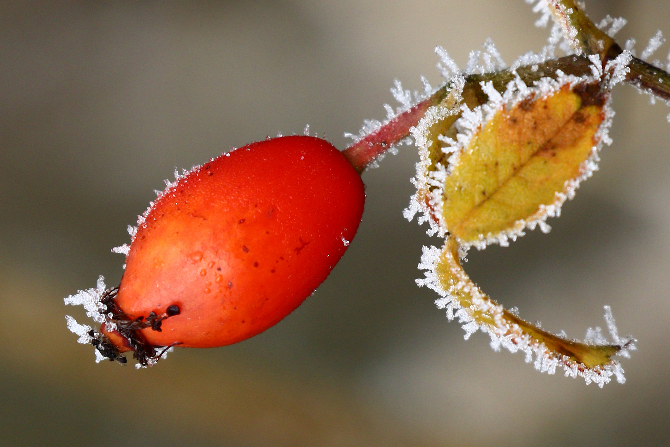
the red rose hip located at (x=236, y=244), width Answer: about 0.011 metres
Judging from the image, how far is the yellow leaf located at (x=518, y=327) from the dried calyx remnant located at (x=117, y=327)? Answer: about 0.025 metres
Estimate how far from the lens the red rose hip located at (x=236, y=244) is. Answer: about 0.047 metres
